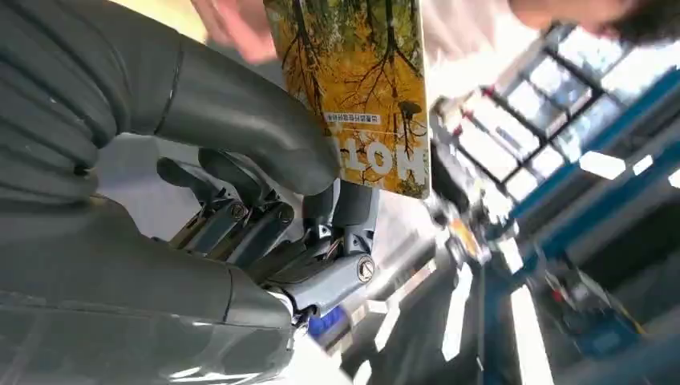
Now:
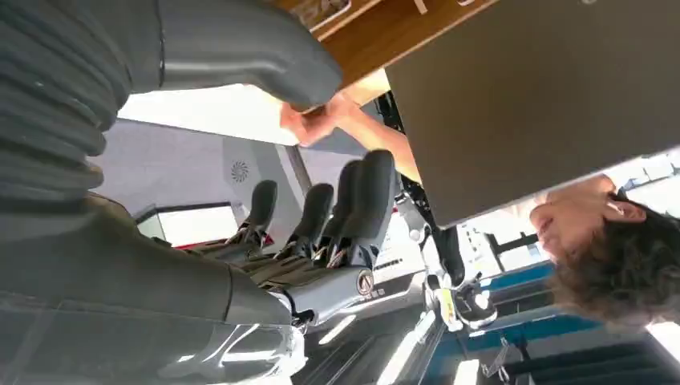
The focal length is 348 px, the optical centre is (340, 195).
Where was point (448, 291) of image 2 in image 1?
[461, 223]
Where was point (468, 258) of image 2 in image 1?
[464, 181]
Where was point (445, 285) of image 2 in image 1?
[454, 218]
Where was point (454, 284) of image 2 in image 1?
[462, 212]
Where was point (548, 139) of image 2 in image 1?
out of view
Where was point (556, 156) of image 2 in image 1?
out of view
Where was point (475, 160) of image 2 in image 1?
out of view
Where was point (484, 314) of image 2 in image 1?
[506, 230]
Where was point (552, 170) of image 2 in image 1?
out of view
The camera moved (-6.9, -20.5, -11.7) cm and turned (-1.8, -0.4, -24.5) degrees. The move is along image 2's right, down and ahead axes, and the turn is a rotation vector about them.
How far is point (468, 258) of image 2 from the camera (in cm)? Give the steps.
Same point in image 1: (464, 181)
Lens distortion: small
Without the rotation = (464, 181) rotated by (1.8, 0.4, 24.5) degrees = (464, 224)
Disparity in y = 224 − 258 = -34 px
Pixels from centre = 224 − 195 = 29 px
Depth = (focal length × move down − pixels from centre × move ahead) ÷ disparity = (348 × (-20.5) − 29 × (-11.7)) ÷ (-34) = (-7134 − (-339.3)) ÷ (-34) = -6794.7 ÷ (-34) = 199.8 cm
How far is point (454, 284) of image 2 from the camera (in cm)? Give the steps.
Same point in image 1: (462, 212)
Lens distortion: small
Without the rotation = (462, 212) rotated by (1.8, 0.4, 24.5) degrees = (449, 251)
Disparity in y = 251 − 284 = -33 px
Pixels from centre = 251 − 195 = 56 px
Depth = (focal length × move down − pixels from centre × move ahead) ÷ disparity = (348 × (-20.5) − 56 × (-11.7)) ÷ (-33) = (-7134 − (-655.2)) ÷ (-33) = -6478.8 ÷ (-33) = 196.3 cm
